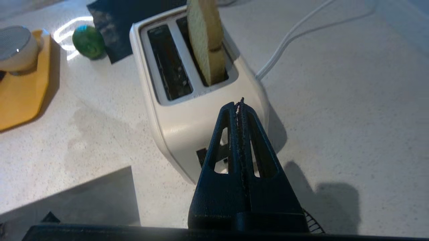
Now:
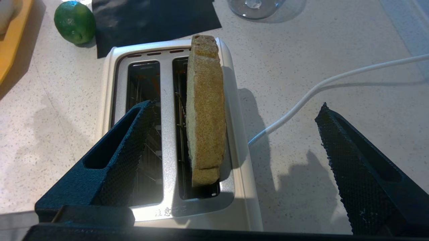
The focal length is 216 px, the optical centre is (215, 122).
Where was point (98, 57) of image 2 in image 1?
[112, 63]
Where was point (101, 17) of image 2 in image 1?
[106, 35]
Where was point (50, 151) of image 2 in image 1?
[93, 136]
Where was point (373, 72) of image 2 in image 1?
[330, 16]
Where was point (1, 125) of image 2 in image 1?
[50, 128]
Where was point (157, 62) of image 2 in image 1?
[165, 25]
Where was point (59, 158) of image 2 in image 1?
[101, 139]
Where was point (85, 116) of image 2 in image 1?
[114, 106]
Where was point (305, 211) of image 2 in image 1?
[305, 123]
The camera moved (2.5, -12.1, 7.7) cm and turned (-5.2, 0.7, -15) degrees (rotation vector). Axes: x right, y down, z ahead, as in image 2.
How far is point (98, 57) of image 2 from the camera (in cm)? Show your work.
Same point in image 1: (112, 63)
Lens distortion: small
Without the rotation = (112, 63) rotated by (5.2, -0.7, 15) degrees = (127, 15)
Shift in y = 15 - 57 = -42 px
Pixels from centre = 15 - 122 = -107 px
Depth = (focal length * move down - pixels from centre * move ahead) / shift = (216 * (-12.1) - (-107) * 7.7) / (-42) = (-2613.6 - (-823.9)) / (-42) = -1789.7 / (-42) = 42.6 cm
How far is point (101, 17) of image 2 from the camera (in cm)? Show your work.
Same point in image 1: (106, 35)
Lens distortion: small
Without the rotation = (106, 35) rotated by (5.2, -0.7, 15) degrees = (128, -17)
Shift in y = -17 - 17 = -34 px
Pixels from centre = -17 - 122 = -139 px
Depth = (focal length * move down - pixels from centre * move ahead) / shift = (216 * (-12.1) - (-139) * 7.7) / (-34) = (-2613.6 - (-1070.3)) / (-34) = -1543.3 / (-34) = 45.4 cm
